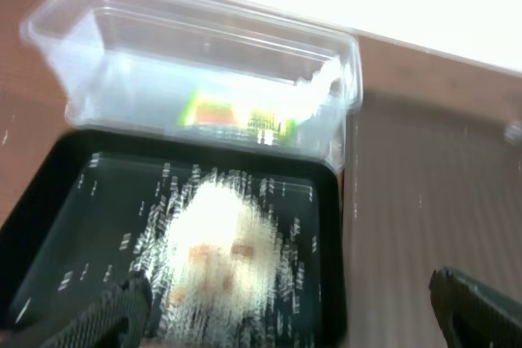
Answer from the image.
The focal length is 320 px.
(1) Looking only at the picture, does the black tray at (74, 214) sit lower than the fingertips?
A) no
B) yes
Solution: A)
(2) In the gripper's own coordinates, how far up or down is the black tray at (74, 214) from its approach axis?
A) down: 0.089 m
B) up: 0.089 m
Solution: A)
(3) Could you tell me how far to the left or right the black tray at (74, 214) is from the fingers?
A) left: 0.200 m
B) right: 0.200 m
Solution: A)
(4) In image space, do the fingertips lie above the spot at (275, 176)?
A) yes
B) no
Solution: B)
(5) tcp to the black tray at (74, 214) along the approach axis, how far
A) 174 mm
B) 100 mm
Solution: A)
